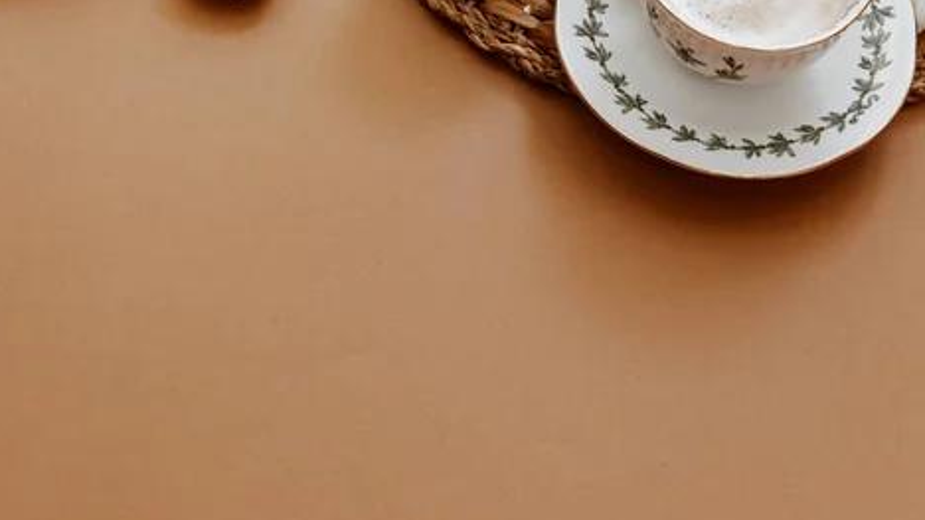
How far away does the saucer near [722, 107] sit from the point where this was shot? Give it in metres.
~0.840 metres.
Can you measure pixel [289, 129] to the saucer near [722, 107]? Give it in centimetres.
~18.1 centimetres.
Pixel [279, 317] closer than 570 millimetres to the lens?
No.
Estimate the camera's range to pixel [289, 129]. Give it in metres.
~0.870 metres.
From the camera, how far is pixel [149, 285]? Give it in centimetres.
~83.6 centimetres.
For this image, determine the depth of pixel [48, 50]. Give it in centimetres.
~89.2 centimetres.
